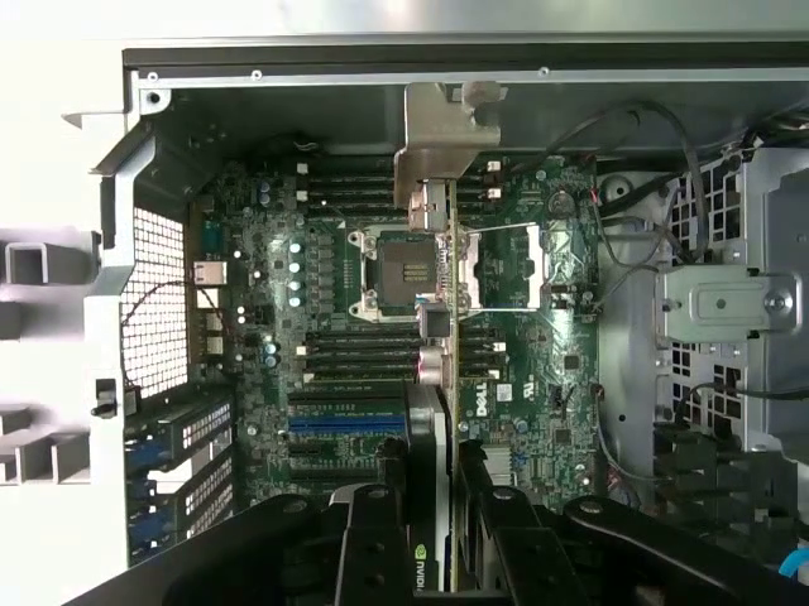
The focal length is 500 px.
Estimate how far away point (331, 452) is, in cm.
39.3
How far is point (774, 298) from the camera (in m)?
0.317
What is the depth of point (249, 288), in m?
0.390
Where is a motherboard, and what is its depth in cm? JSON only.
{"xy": [330, 289], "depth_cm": 38.7}
